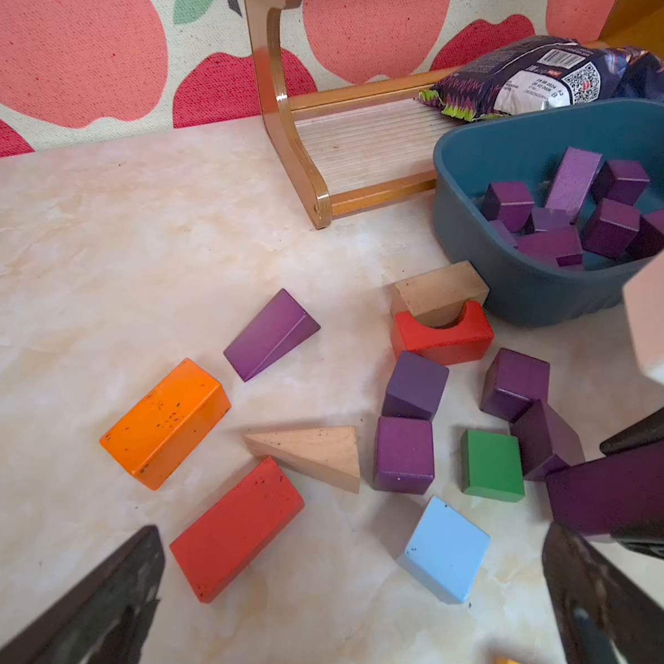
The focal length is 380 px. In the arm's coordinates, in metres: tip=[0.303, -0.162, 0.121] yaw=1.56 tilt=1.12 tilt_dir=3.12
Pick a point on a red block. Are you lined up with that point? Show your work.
Red block: pixel (238, 526)
Going straight down, the gripper lands at: (344, 583)
Gap right in the picture ≈ -0.052 m
Gap up in the picture ≈ 0.020 m
Picture right, in the arm's axes = (cos(yaw), sin(yaw)) = (cos(1.56), sin(1.56)) = (0.011, 1.000)
Picture up, in the arm's axes = (-sin(yaw), cos(yaw)) = (-1.000, 0.011)
Move = gap right · picture right + gap up · picture up = -0.052 · (0.011, 1.000) + 0.020 · (-1.000, 0.011) = (-0.021, -0.052) m
New position = tip + move = (0.303, -0.162) + (-0.021, -0.052) = (0.282, -0.214) m
Length of the move = √((-0.021)² + (-0.052)²) = 0.056 m
Lined up (within 0.02 m)? 0.056 ≥ 0.02, so no
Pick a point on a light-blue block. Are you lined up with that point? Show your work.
Light-blue block: pixel (446, 550)
Going straight down, the gripper lands at: (344, 583)
Gap right in the picture ≈ 0.046 m
Gap up in the picture ≈ 0.008 m
Picture right, in the arm's axes = (cos(yaw), sin(yaw)) = (cos(1.56), sin(1.56)) = (0.011, 1.000)
Picture up, in the arm's axes = (-sin(yaw), cos(yaw)) = (-1.000, 0.011)
Move = gap right · picture right + gap up · picture up = 0.046 · (0.011, 1.000) + 0.008 · (-1.000, 0.011) = (-0.007, 0.046) m
New position = tip + move = (0.303, -0.162) + (-0.007, 0.046) = (0.296, -0.116) m
Length of the move = √((-0.007)² + 0.046²) = 0.047 m
Lined up (within 0.02 m)? 0.047 ≥ 0.02, so no
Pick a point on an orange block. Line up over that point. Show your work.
Orange block: pixel (167, 424)
Going straight down, the gripper lands at: (344, 583)
Gap right in the picture ≈ -0.094 m
Gap up in the picture ≈ 0.064 m
Picture right, in the arm's axes = (cos(yaw), sin(yaw)) = (cos(1.56), sin(1.56)) = (0.011, 1.000)
Picture up, in the arm's axes = (-sin(yaw), cos(yaw)) = (-1.000, 0.011)
Move = gap right · picture right + gap up · picture up = -0.094 · (0.011, 1.000) + 0.064 · (-1.000, 0.011) = (-0.065, -0.093) m
New position = tip + move = (0.303, -0.162) + (-0.065, -0.093) = (0.238, -0.255) m
Length of the move = √((-0.065)² + (-0.093)²) = 0.113 m
Lined up already (within 0.02 m)? 0.113 ≥ 0.02, so no
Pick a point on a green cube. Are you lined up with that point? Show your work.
Green cube: pixel (491, 450)
Going straight down, the gripper lands at: (344, 583)
Gap right in the picture ≈ 0.081 m
Gap up in the picture ≈ 0.056 m
Picture right, in the arm's axes = (cos(yaw), sin(yaw)) = (cos(1.56), sin(1.56)) = (0.011, 1.000)
Picture up, in the arm's axes = (-sin(yaw), cos(yaw)) = (-1.000, 0.011)
Move = gap right · picture right + gap up · picture up = 0.081 · (0.011, 1.000) + 0.056 · (-1.000, 0.011) = (-0.055, 0.082) m
New position = tip + move = (0.303, -0.162) + (-0.055, 0.082) = (0.248, -0.080) m
Length of the move = √((-0.055)² + 0.082²) = 0.099 m
Lined up (within 0.02 m)? 0.099 ≥ 0.02, so no
